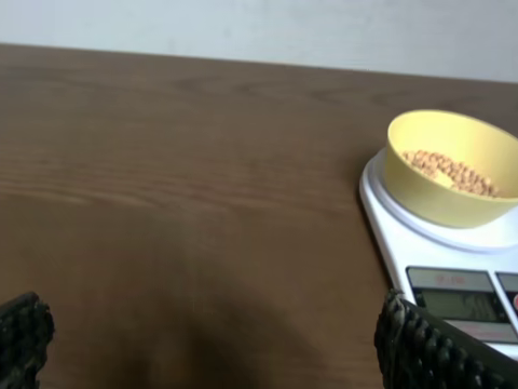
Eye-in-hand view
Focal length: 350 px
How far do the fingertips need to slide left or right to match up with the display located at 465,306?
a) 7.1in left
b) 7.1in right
b
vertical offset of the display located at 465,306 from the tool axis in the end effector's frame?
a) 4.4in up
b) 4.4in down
b
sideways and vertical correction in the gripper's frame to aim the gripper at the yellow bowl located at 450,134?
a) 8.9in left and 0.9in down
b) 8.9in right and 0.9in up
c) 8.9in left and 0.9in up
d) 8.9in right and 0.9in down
d
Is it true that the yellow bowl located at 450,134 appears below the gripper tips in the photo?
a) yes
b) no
b
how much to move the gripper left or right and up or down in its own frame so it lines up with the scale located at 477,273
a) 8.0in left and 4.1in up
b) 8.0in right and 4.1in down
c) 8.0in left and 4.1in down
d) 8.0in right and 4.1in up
b
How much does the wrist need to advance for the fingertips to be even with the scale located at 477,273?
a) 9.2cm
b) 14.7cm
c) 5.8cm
b
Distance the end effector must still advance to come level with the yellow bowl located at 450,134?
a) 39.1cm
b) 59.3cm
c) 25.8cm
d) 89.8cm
c
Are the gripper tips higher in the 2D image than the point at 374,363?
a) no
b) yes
b
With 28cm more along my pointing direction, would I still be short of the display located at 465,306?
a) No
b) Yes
a
